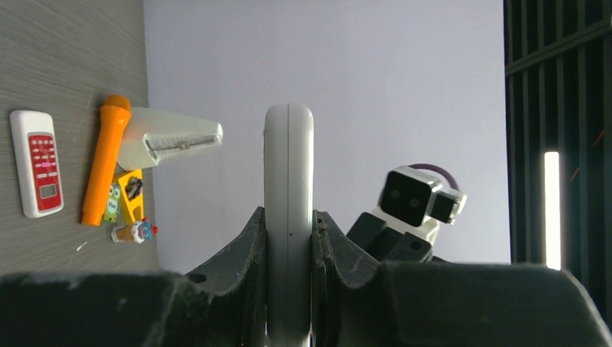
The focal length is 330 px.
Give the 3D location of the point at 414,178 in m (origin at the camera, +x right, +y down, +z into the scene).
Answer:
(0.091, 0.004, 0.273)

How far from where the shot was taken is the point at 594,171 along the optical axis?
6.208 ft

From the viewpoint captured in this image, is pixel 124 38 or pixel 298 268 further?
pixel 124 38

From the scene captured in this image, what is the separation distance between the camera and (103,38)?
23.30 inches

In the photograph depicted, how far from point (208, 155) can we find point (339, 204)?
1.192 feet

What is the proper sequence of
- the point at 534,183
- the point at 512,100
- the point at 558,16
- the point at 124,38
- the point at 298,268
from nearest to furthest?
the point at 298,268 → the point at 124,38 → the point at 558,16 → the point at 534,183 → the point at 512,100

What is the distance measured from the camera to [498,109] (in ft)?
2.864

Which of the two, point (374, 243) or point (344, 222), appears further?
point (344, 222)

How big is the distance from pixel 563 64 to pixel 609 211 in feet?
3.027

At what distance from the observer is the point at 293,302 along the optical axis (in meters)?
0.111

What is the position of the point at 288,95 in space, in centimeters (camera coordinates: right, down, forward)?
(-4.6, -20.3, 84.3)

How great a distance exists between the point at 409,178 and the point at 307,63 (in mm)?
643

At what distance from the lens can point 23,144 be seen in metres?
0.383

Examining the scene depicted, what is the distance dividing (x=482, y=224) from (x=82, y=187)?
92.0 centimetres

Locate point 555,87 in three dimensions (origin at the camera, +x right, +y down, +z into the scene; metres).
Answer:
(1.677, -0.577, 2.191)

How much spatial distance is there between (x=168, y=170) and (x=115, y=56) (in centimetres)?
29.8

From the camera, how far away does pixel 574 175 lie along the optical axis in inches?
79.87

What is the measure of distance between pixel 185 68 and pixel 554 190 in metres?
2.331

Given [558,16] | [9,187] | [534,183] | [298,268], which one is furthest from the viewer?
[534,183]

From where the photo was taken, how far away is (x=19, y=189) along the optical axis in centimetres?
39.0

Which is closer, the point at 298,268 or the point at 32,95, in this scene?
the point at 298,268

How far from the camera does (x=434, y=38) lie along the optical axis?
859mm

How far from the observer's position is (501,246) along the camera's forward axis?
2.895 ft
